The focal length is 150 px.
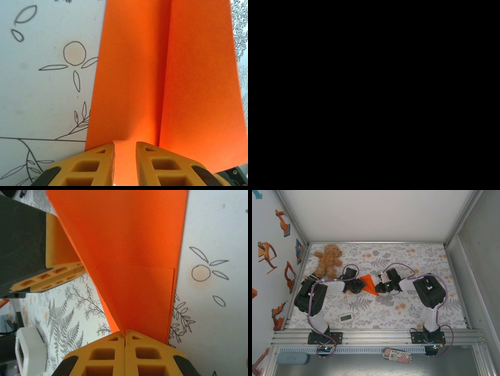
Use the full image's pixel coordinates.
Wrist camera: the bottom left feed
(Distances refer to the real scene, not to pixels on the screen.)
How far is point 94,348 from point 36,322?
0.283 m

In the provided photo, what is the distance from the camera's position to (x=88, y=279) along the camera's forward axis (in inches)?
5.83

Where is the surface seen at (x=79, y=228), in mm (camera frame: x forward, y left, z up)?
(86, 25, 30)

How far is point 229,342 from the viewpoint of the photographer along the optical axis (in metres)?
0.063

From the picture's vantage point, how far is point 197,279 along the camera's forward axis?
0.239ft

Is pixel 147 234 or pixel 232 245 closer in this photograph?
pixel 232 245

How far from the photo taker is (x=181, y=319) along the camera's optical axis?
0.258ft

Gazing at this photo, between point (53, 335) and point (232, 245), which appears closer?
point (232, 245)

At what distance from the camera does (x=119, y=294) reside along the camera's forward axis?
0.324 ft

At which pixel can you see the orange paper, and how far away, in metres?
(132, 248), 0.094 metres

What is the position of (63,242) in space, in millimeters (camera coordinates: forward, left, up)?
(98, 40, 26)

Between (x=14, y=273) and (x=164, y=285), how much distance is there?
0.282 ft

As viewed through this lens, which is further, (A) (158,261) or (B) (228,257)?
(A) (158,261)

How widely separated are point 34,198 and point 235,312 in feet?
1.271

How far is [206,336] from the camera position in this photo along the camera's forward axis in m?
0.070

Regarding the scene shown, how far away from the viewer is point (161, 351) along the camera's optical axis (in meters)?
0.067

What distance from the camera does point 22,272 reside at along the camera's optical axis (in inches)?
3.49

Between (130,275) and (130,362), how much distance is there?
0.051 meters
